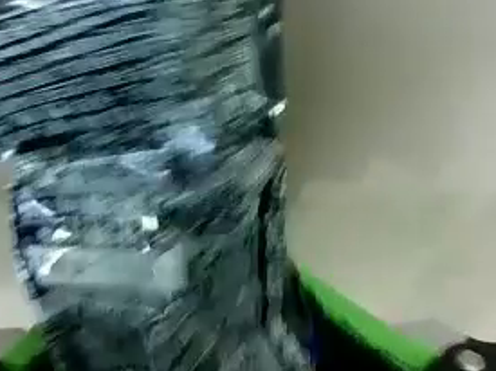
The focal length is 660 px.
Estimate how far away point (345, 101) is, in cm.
13.5
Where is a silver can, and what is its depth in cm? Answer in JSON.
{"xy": [134, 215], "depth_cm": 9.2}
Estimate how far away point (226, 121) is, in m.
0.092
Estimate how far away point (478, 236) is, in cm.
14.8
